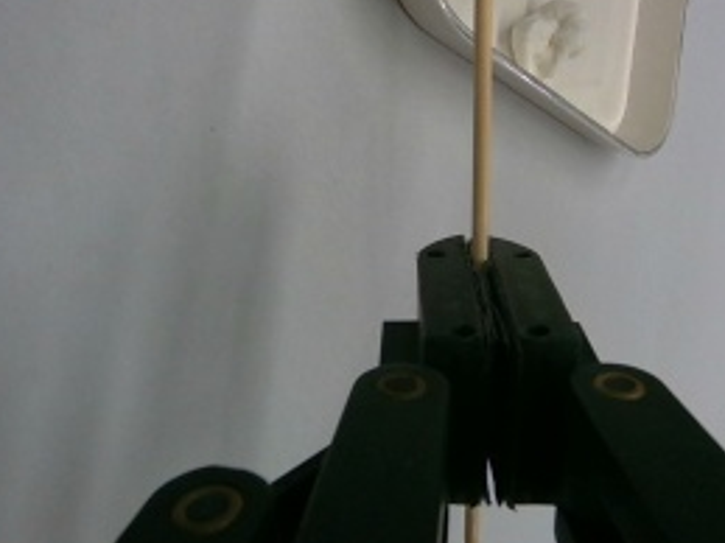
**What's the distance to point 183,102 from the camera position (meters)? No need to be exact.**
0.12 meters

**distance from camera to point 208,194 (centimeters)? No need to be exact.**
13 centimeters

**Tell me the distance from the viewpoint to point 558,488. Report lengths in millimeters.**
74 millimeters

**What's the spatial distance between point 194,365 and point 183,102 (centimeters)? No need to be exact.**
5 centimeters

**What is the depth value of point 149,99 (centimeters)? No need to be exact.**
12 centimeters

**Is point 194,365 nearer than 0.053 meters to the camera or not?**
No

